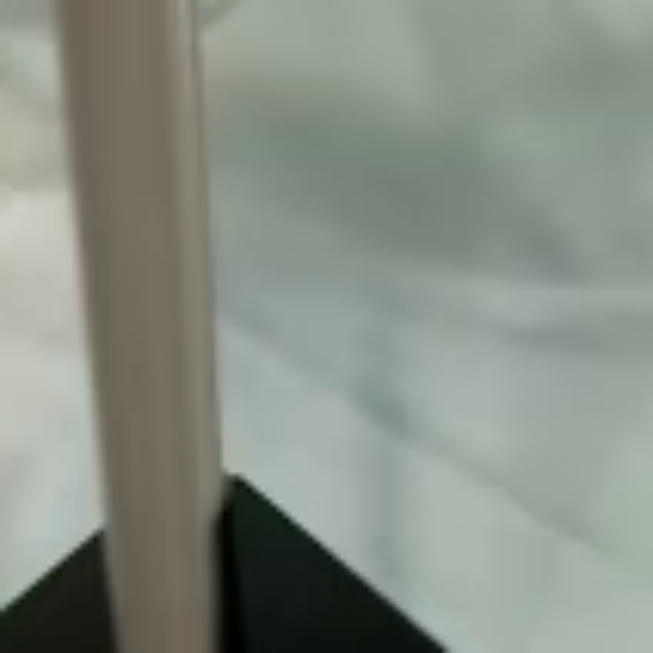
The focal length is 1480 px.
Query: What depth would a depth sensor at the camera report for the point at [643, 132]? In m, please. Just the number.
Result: 0.300
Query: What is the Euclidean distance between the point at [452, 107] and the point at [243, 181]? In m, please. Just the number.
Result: 0.045
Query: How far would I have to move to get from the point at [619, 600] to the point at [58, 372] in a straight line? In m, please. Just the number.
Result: 0.107
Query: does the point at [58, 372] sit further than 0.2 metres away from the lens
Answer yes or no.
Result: yes
